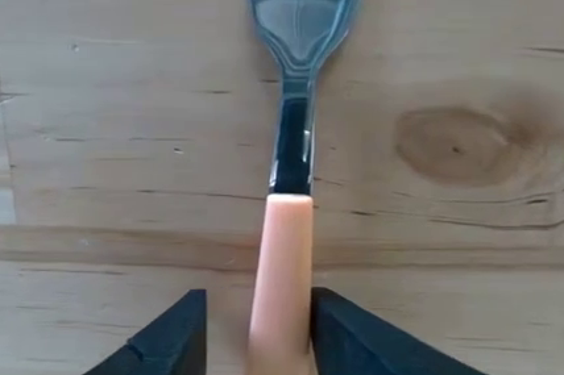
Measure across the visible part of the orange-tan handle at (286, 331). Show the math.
Actual size ≈ 1.4 cm
Edges: (249, 330), (309, 333)
Apparent size = √((309 − 249)² + (333 − 330)²) = 60 px
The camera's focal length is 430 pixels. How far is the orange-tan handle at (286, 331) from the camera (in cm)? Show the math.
Depth = focal length × actual size / apparent size = 430 × 1.4 / 60 = 10.0 cm
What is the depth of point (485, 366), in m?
0.11
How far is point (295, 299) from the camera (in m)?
0.09
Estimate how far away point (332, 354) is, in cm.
9.0
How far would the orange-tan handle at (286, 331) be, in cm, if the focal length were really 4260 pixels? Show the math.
Depth = focal length × actual size / apparent size = 4260 × 1.4 / 60 = 99.4 cm
